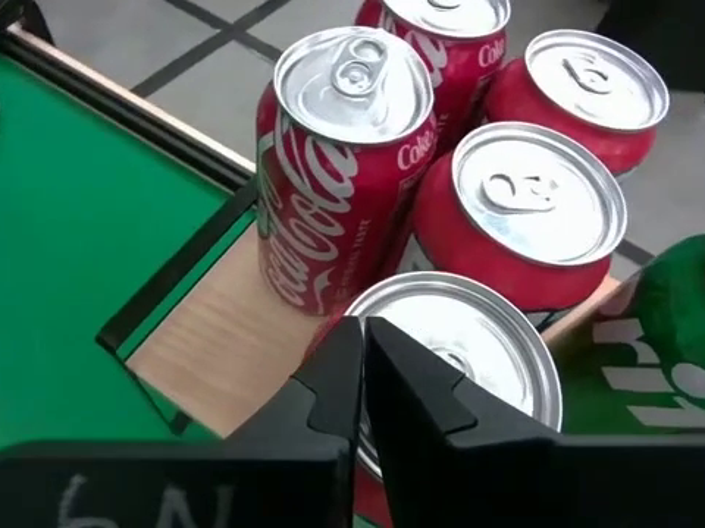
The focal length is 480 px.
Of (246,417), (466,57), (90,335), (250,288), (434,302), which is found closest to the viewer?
(434,302)

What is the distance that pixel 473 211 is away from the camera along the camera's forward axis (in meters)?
0.136

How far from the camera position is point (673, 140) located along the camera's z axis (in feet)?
6.238

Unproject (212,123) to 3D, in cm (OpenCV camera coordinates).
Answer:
(-47.5, -47.5, 158.3)

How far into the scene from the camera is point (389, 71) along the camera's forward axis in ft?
0.511

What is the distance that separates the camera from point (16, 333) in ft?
1.155

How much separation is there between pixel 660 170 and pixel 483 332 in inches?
80.37

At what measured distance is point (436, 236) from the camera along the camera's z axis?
14.3 centimetres

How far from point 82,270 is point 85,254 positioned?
0.051ft

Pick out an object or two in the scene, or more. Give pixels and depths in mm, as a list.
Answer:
- Coca-Cola can [335,162]: 146 mm

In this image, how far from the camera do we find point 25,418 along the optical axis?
32.4cm

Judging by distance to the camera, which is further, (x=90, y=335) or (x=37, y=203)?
(x=37, y=203)

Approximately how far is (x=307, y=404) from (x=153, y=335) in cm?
18.2

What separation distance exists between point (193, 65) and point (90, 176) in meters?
1.476

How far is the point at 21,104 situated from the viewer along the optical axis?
46.1 cm

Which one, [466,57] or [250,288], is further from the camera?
[250,288]

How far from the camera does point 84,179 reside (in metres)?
0.431

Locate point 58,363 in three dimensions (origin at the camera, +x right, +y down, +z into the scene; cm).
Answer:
(-22.3, 7.5, 34.7)
